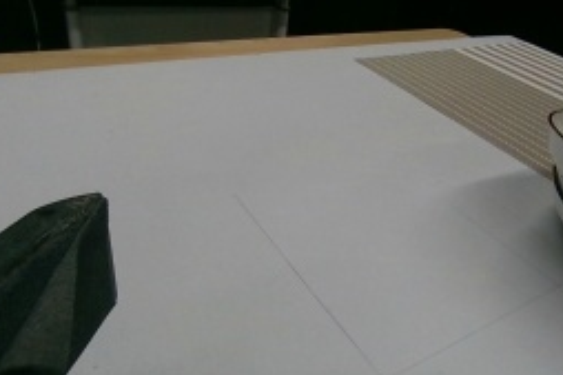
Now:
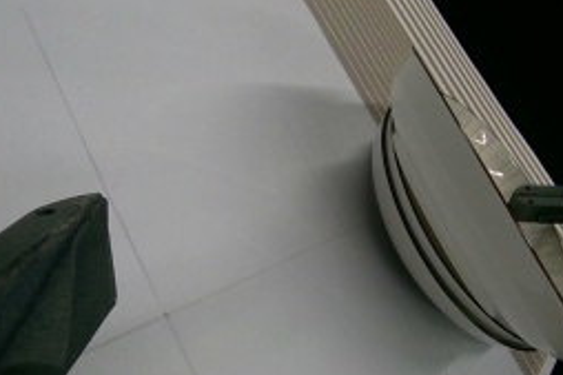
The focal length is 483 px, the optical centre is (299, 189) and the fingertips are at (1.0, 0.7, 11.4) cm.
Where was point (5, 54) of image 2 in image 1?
[225, 221]
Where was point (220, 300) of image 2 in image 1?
[435, 364]
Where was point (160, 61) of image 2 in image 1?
[336, 196]
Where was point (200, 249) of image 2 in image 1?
[404, 324]
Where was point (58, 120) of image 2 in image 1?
[268, 253]
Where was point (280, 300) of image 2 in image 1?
[501, 358]
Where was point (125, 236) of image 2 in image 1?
[335, 324]
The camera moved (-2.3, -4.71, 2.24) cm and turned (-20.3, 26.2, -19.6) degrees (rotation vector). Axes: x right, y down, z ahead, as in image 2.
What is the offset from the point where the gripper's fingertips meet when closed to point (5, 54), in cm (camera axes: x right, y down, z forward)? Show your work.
Match in image 1: (225, 221)
Lens distortion: small
With the camera's turn undone = (225, 221) rotated by (20.3, -26.2, 19.6) degrees = (-23, -47)
Shift in y = -47 - 54 = -101 px
Pixels from centre = -47 - 189 = -236 px
Depth = (focal length · move down - pixels from centre · move ahead) / shift = (483 · (-4.71) - (-236) · 2.24) / (-101) = (-2274.93 - (-528.64)) / (-101) = -1746.29 / (-101) = 17.3 cm
Right of the camera ≈ -10.7 cm
Down from the camera ≈ -4.9 cm
Offset = (right, down, depth) - fingertips = (-10.7, -4.9, 17.3) - (1.0, 0.7, 11.4) = (-11.7, -5.6, 5.9) cm
Is that point where the fingertips would close? no
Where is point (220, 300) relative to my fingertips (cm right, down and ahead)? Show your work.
Match in image 1: (435, 364)
Lens distortion: small
With the camera's turn undone = (435, 364) rotated by (20.3, -26.2, 19.6) degrees = (176, 182)
Shift in y = 182 - 300 = -118 px
Pixels from centre = 182 - 189 = -7 px
Depth = (focal length · move down - pixels from centre · move ahead) / shift = (483 · (-4.71) - (-7) · 2.24) / (-118) = (-2274.93 - (-15.68)) / (-118) = -2259.25 / (-118) = 19.1 cm
Right of the camera = (x - centre x) · depth / focal length = (220 - 299) · 19.1 / 483 = -3.1 cm
Down from the camera = (y - centre y) · depth / focal length = (300 - 189) · 19.1 / 483 = 4.4 cm
Offset = (right, down, depth) - fingertips = (-3.1, 4.4, 19.1) - (1.0, 0.7, 11.4) = (-4.1, 3.7, 7.7) cm
Is that point where the fingertips would close? no
